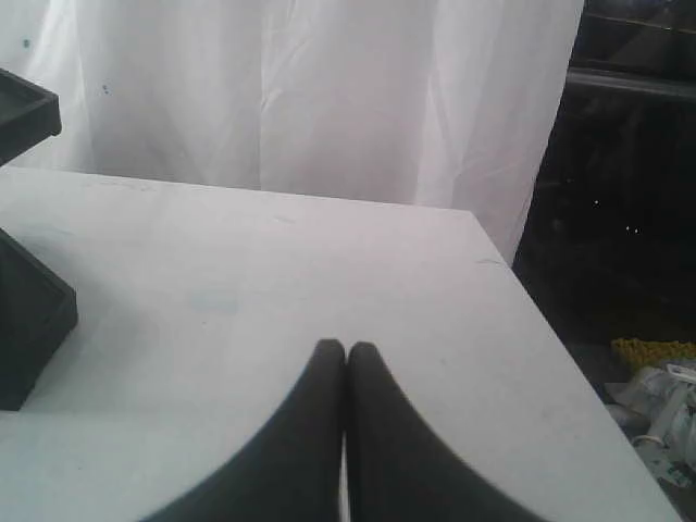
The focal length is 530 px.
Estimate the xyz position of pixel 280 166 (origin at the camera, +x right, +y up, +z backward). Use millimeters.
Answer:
(-95, 100, -762)

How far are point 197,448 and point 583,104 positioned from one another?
1.003 meters

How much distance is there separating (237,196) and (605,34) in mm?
753

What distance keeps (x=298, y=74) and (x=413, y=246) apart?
0.913ft

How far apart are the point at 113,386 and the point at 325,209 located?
0.384 metres

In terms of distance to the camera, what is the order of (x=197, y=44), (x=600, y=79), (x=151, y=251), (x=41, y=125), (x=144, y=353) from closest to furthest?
1. (x=41, y=125)
2. (x=144, y=353)
3. (x=151, y=251)
4. (x=197, y=44)
5. (x=600, y=79)

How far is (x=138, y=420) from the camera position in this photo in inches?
13.90

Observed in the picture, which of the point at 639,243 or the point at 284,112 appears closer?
the point at 284,112

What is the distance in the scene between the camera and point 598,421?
38.6 cm

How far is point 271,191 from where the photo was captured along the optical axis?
75.3cm

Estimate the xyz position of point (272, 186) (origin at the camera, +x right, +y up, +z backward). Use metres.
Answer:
(-0.107, 0.073, -0.775)

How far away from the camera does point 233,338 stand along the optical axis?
1.441 feet

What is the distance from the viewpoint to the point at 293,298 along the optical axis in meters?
0.503

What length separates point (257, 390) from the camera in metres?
0.387

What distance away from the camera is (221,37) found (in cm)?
68.4

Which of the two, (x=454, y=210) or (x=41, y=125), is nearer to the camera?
(x=41, y=125)

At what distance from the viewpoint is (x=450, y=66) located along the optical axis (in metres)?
0.708

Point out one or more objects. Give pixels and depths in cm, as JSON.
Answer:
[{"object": "table", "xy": [273, 273], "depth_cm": 54.2}, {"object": "white curtain", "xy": [327, 98], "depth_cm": 72.2}]
